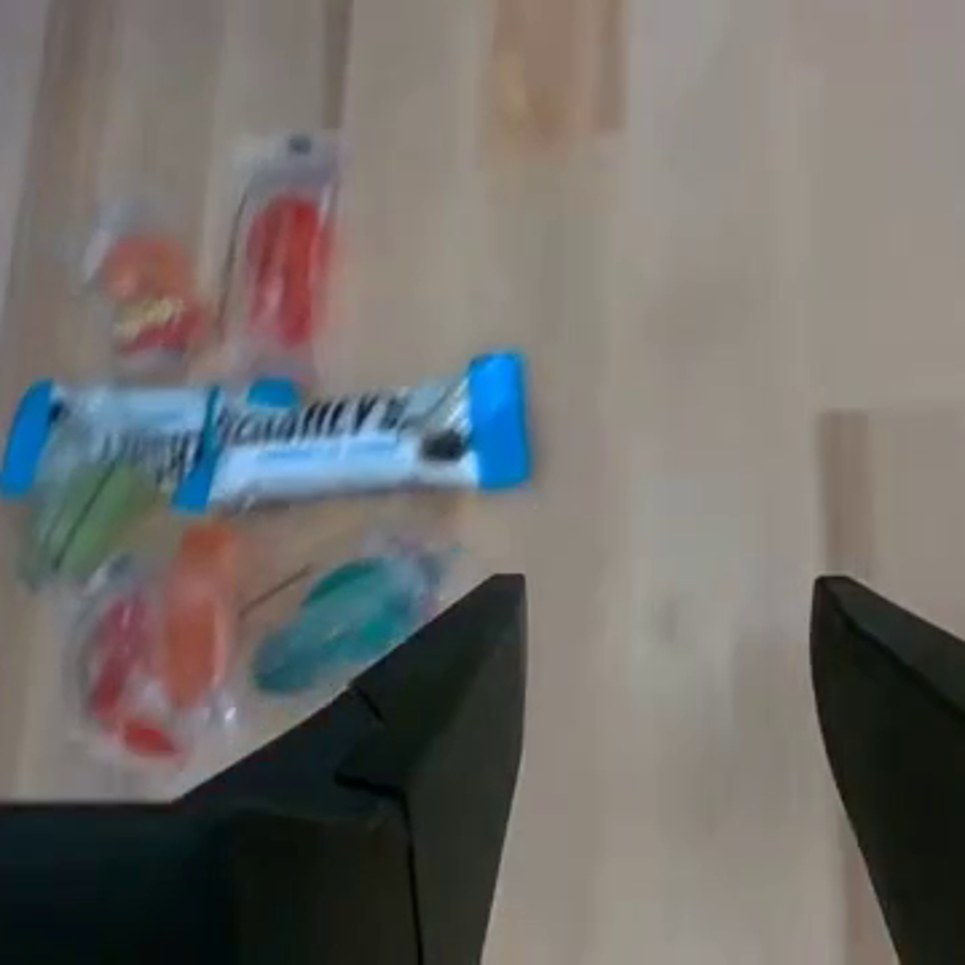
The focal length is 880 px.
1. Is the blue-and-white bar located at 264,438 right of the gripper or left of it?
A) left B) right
A) left
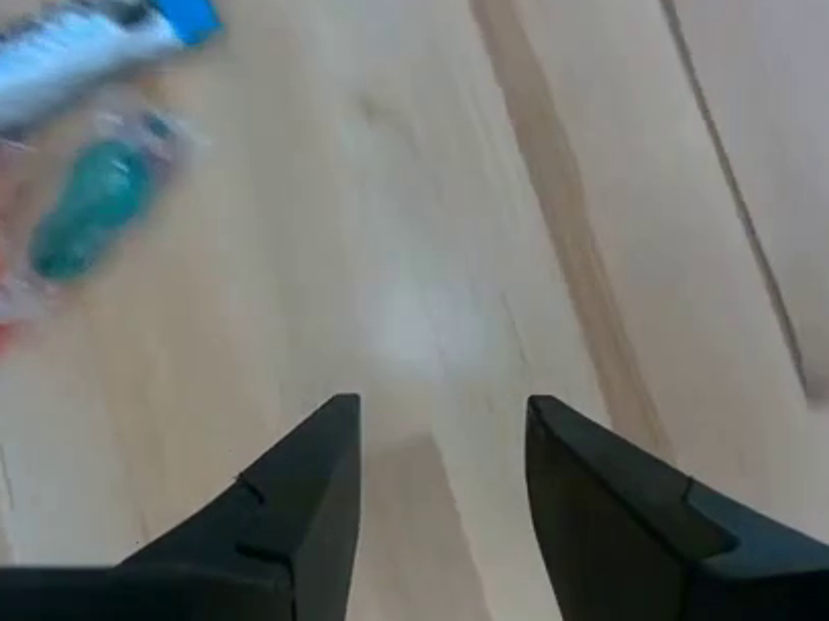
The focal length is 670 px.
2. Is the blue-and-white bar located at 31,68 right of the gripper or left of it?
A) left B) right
A) left
